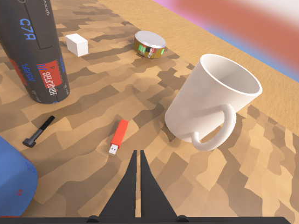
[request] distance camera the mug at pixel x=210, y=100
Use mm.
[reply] 155 millimetres
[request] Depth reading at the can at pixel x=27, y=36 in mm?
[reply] 115 millimetres
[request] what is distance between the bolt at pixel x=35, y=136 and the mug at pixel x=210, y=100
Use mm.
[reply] 207 millimetres
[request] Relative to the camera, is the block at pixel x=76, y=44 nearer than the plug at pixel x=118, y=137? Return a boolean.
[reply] false
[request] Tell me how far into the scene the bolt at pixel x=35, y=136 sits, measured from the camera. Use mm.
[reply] 147 millimetres
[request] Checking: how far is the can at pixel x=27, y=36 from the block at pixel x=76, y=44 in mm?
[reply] 152 millimetres
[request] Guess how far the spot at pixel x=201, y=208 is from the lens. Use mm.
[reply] 164 millimetres
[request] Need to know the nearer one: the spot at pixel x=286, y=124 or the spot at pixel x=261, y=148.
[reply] the spot at pixel x=261, y=148
